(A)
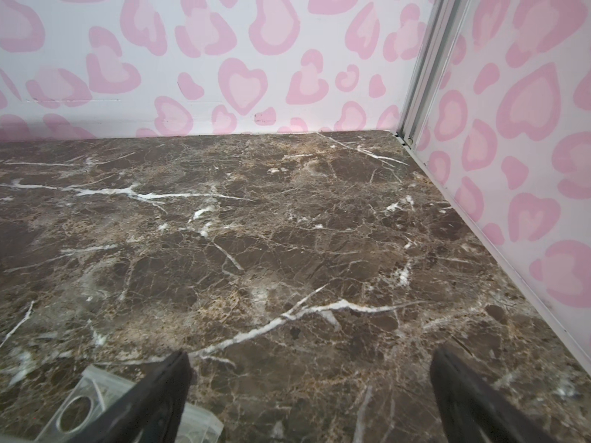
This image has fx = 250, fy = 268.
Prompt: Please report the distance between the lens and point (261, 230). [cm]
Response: approximately 26.0 cm

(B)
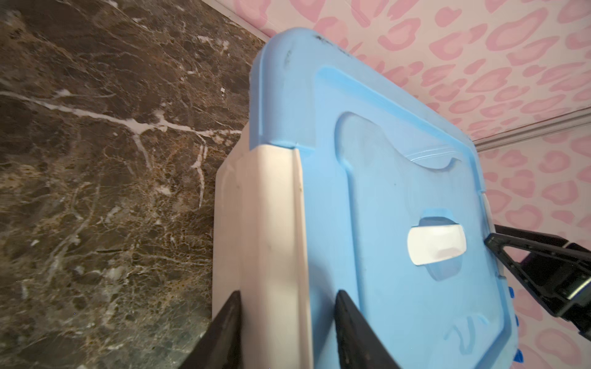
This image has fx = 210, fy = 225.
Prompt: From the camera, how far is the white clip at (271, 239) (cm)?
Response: approximately 7.7 cm

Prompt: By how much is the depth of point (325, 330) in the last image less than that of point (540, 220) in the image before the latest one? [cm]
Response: 17.5 cm

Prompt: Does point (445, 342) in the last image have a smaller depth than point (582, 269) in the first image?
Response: yes

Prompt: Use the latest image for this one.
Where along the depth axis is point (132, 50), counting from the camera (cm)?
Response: approximately 22.9 cm

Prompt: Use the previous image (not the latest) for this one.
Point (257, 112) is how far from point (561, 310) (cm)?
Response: approximately 46.5 cm

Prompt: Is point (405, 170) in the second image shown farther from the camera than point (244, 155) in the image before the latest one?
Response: no

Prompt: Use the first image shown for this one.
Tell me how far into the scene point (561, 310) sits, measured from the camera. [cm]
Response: approximately 24.8 cm

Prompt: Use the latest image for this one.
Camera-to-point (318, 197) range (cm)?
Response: approximately 10.1 cm

